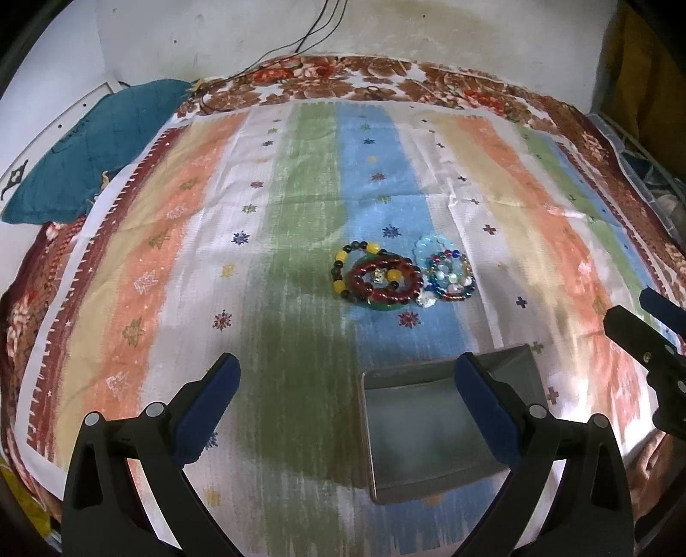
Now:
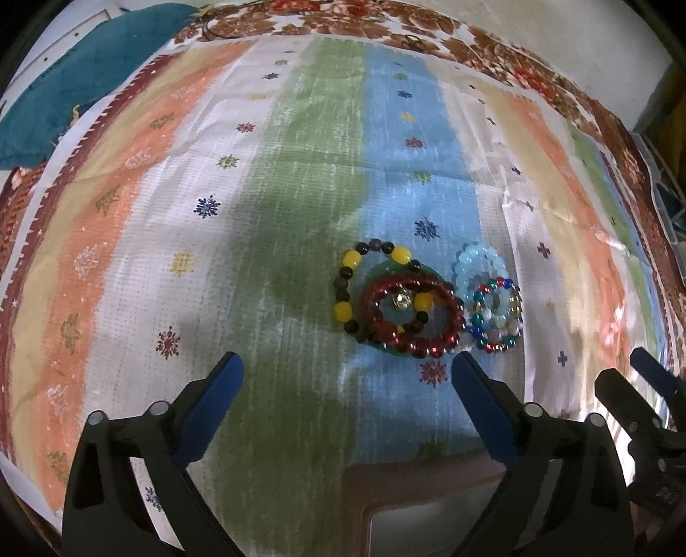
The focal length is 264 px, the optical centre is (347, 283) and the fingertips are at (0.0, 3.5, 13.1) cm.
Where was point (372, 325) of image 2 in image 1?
[358, 291]
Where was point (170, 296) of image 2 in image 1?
[223, 290]
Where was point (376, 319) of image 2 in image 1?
[361, 287]
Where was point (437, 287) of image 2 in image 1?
[400, 263]
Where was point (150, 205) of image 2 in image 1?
[197, 240]
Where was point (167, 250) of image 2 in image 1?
[217, 264]
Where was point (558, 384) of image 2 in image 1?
[521, 321]
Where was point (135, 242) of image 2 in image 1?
[189, 264]
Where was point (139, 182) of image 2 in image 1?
[184, 226]
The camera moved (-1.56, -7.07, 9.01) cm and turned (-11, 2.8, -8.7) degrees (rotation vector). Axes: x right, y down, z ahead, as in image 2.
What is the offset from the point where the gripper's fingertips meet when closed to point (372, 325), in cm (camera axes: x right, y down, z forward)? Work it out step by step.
Match in image 1: (358, 291)
Lens distortion: small
Without the rotation = (358, 291) rotated by (11, -2.8, 8.7) degrees = (348, 241)
Parallax in y = 241 - 325 = -84 px
Pixels from centre = 241 - 283 = -42 px
Depth = (focal length * move down - pixels from centre * move ahead) / parallax = (264 * (-7.07) - (-42) * 9.01) / (-84) = (-1866.48 - (-378.42)) / (-84) = -1488.06 / (-84) = 17.7 cm
Right of the camera = (x - centre x) * depth / focal length = (372 - 347) * 17.7 / 264 = 1.7 cm
Down from the camera = (y - centre y) * depth / focal length = (325 - 283) * 17.7 / 264 = 2.8 cm
Offset = (right, down, depth) - fingertips = (1.7, 2.8, 17.7) - (0.0, 3.5, 13.1) = (1.7, -0.7, 4.6) cm
Would the fingertips close on that exact spot? no
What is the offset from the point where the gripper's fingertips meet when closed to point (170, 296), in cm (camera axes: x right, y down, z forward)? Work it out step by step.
Match in image 1: (223, 290)
Lens distortion: significant, but it mostly cancels in the depth
Without the rotation = (223, 290) rotated by (11, -2.8, 8.7) degrees = (208, 218)
Parallax in y = 218 - 296 = -78 px
Pixels from centre = 218 - 283 = -65 px
Depth = (focal length * move down - pixels from centre * move ahead) / parallax = (264 * (-7.07) - (-65) * 9.01) / (-78) = (-1866.48 - (-585.65)) / (-78) = -1280.83 / (-78) = 16.4 cm
Right of the camera ~ -13.1 cm
Down from the camera ~ 1.0 cm
Offset = (right, down, depth) - fingertips = (-13.1, 1.0, 16.4) - (0.0, 3.5, 13.1) = (-13.1, -2.5, 3.3) cm
Would the fingertips close on that exact spot? no
